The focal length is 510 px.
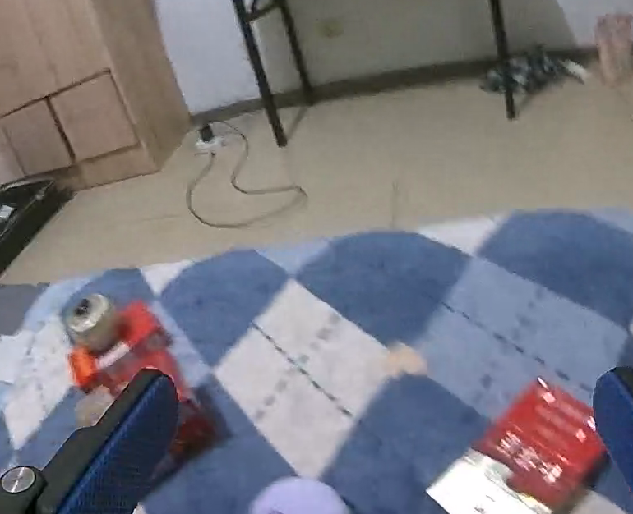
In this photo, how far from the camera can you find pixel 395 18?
1.850 metres

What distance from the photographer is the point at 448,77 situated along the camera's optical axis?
6.447 ft

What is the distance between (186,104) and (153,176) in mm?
464

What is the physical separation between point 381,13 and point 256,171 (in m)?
0.821

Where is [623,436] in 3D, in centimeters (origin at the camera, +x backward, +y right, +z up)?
(-9.0, 6.5, -4.0)

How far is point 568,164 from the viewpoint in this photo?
133.5cm

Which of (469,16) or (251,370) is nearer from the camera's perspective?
(251,370)

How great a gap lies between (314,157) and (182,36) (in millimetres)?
900

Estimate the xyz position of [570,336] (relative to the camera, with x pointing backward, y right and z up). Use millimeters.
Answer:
(-305, 168, -56)

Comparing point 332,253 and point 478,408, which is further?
point 332,253

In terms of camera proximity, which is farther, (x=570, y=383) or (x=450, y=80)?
(x=450, y=80)

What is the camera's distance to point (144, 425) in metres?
0.098

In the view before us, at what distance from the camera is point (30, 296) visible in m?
0.556

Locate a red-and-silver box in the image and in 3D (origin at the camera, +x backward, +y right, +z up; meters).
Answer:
(522,460), at (-0.250, 0.112, -0.116)

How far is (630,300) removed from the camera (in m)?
0.306

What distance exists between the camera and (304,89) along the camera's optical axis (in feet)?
6.760

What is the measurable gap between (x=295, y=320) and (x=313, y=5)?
179.2 cm

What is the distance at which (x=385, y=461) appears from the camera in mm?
290
